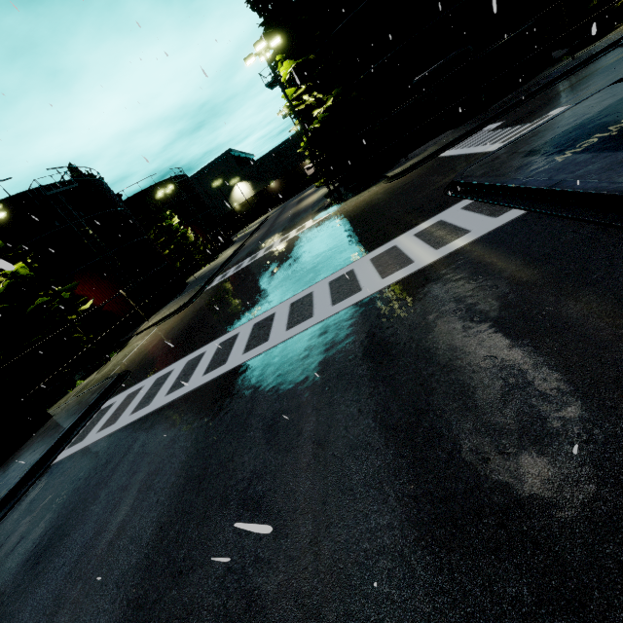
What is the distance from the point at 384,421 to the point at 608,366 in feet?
7.70

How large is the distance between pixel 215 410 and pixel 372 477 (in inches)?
168

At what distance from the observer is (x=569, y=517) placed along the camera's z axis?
2.30m

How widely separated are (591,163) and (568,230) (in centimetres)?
218

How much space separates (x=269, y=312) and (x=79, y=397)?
10.8 meters

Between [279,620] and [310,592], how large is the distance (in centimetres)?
34

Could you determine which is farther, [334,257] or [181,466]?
[334,257]

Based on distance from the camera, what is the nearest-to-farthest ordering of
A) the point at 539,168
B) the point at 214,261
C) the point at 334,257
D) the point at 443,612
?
the point at 443,612, the point at 539,168, the point at 334,257, the point at 214,261

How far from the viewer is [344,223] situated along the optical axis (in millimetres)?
15773

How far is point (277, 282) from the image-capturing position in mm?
13023

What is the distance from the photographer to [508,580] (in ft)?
7.22

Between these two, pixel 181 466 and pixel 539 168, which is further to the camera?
pixel 539 168

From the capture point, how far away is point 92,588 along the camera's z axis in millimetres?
4316

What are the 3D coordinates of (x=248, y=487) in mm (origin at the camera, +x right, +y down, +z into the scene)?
(-867, 2426, 4301)

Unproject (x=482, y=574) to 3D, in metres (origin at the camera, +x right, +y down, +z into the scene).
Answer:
(1.26, 1.94, 2.30)

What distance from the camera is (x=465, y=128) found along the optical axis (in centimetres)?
1778

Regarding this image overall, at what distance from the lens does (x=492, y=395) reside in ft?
11.3

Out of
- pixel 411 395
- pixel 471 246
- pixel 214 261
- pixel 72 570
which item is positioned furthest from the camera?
pixel 214 261

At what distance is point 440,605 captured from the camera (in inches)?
89.9

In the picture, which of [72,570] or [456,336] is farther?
[72,570]

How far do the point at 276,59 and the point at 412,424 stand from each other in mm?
22965

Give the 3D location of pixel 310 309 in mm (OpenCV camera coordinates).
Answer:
(-40, -67, 8578)

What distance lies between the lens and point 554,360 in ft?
11.1
